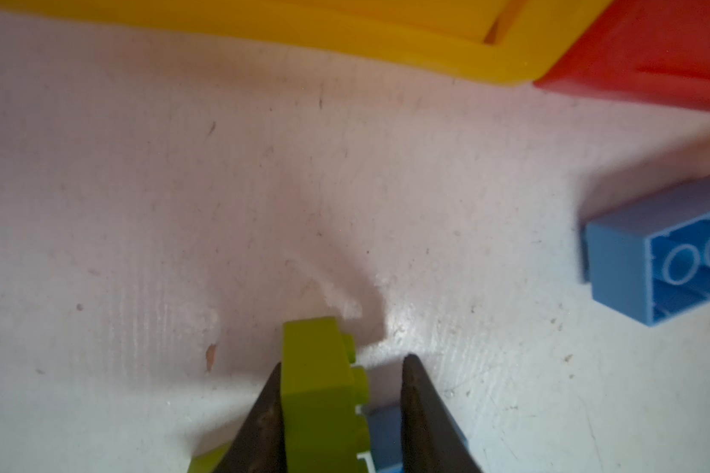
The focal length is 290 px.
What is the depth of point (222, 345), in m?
0.10
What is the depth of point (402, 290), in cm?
10.7
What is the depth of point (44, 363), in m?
0.09
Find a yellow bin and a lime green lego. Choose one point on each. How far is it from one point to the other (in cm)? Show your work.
Yellow bin: at (491, 24), depth ≈ 5.8 cm
Lime green lego: at (325, 387), depth ≈ 7.1 cm
Gap in the image plane ≈ 8.3 cm
Depth gap = 7.1 - 5.8 = 1.3 cm
Total distance = √(gap in the image plane² + depth gap²) = √(8.3² + 1.3²) = 8.4 cm
